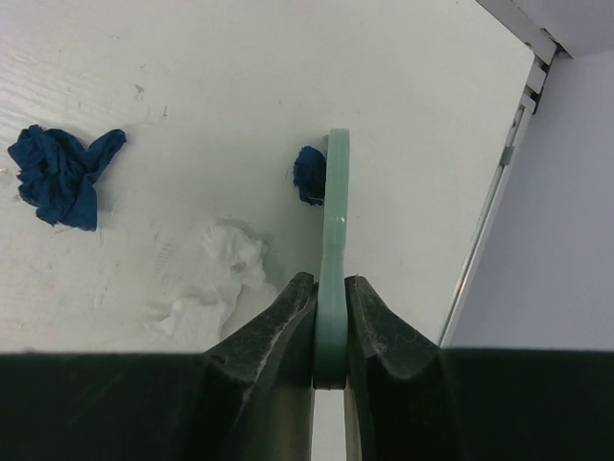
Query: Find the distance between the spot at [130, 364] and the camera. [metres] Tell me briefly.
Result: The camera is separated from the spot at [130, 364] by 0.03 m.
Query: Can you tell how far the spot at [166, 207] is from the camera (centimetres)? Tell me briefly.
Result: From the lens, the spot at [166, 207] is about 24 cm away.
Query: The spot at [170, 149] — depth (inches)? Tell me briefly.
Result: In camera coordinates, the spot at [170, 149] has a depth of 9 in.
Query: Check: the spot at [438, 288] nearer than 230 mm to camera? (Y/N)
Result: N
